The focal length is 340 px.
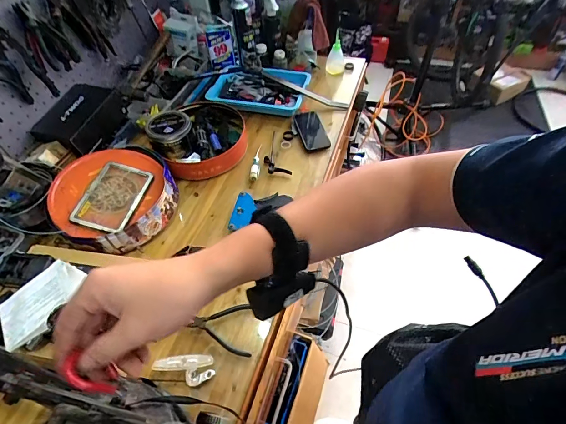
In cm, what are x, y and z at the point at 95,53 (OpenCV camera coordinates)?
(-56.7, -48.0, 102.2)

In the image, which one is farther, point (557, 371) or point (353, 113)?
point (353, 113)

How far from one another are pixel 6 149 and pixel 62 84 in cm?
24.1

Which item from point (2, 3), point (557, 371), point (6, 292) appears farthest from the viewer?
point (2, 3)

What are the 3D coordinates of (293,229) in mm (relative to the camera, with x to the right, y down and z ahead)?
(9, 16, 305)

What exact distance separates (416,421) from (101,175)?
844mm

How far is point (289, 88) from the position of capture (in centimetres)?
112.7

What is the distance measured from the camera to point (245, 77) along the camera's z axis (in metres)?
1.17

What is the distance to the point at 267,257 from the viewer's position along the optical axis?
29.7 cm

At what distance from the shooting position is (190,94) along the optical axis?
3.713 feet

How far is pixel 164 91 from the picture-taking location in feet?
3.73

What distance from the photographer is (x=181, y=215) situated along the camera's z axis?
883 millimetres

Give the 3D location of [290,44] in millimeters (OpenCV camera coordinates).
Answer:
(28, -584, 1178)

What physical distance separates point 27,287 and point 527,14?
210.3 cm

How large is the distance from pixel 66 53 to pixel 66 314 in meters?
0.95

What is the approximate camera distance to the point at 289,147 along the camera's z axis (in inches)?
39.98

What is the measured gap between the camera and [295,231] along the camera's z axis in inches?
12.06

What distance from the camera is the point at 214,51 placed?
3.840ft

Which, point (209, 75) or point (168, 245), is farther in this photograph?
point (209, 75)

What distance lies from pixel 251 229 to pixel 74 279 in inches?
20.66

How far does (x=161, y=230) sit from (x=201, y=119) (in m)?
0.39

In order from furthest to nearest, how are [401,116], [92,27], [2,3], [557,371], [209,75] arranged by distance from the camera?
1. [401,116]
2. [209,75]
3. [92,27]
4. [2,3]
5. [557,371]

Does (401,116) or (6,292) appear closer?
(6,292)
